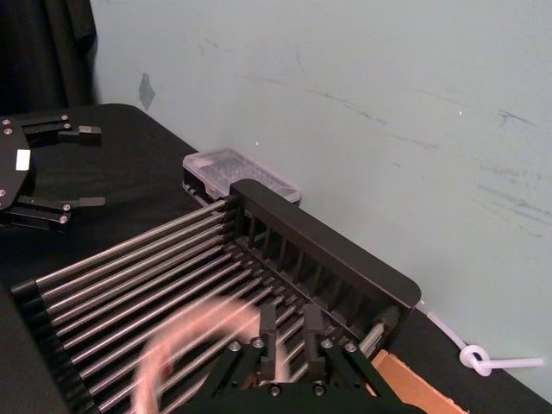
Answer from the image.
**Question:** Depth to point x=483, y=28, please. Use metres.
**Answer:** 0.252 meters

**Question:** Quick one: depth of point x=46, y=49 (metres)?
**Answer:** 0.761 meters

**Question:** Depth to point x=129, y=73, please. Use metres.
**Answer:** 0.730 meters

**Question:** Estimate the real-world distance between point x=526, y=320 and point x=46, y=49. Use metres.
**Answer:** 0.992 meters

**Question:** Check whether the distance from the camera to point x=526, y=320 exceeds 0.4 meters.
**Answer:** No

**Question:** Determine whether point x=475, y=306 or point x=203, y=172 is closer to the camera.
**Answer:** Point x=475, y=306

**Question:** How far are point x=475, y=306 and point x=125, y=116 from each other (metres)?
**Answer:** 0.697 meters

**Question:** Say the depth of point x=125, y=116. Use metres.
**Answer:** 0.703 meters

